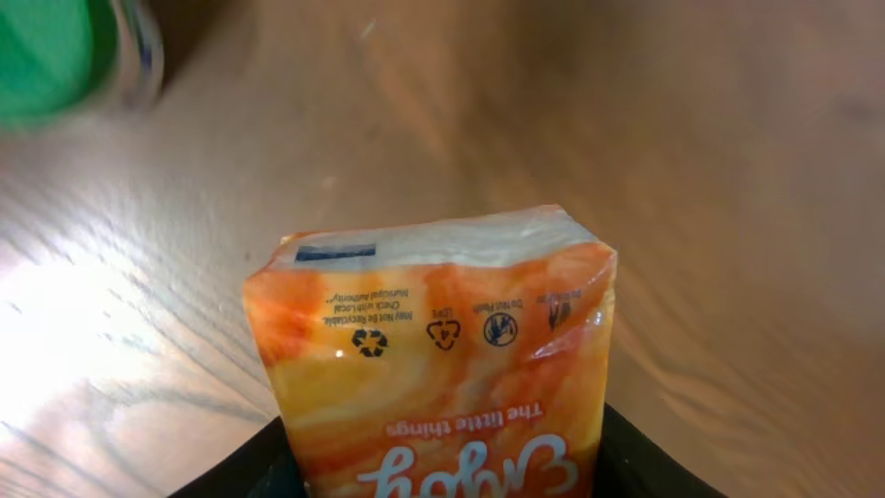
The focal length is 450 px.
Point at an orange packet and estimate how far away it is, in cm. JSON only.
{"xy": [443, 361], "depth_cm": 6.3}
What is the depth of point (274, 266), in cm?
6.8
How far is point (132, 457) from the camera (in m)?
0.247
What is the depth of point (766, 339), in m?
0.411
